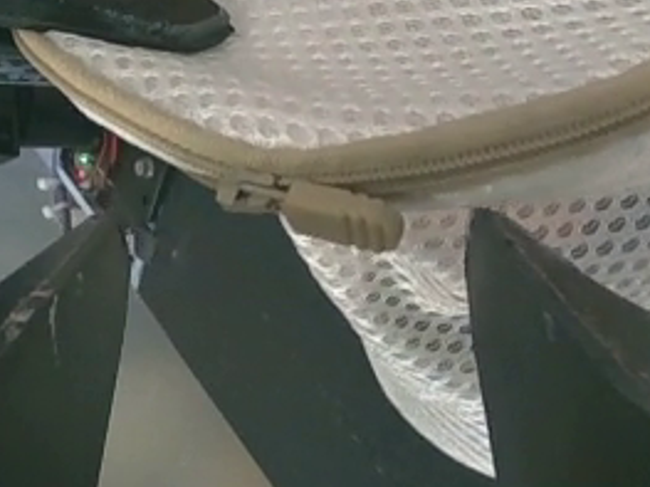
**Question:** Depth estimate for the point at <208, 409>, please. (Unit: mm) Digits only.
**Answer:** 564

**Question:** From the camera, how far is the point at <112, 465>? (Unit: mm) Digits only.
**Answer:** 657

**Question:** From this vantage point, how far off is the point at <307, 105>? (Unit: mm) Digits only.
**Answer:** 139

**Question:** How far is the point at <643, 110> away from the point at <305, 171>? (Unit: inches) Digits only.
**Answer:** 2

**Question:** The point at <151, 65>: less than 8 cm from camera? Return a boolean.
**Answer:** false

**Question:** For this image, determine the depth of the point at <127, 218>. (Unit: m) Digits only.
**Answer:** 0.62

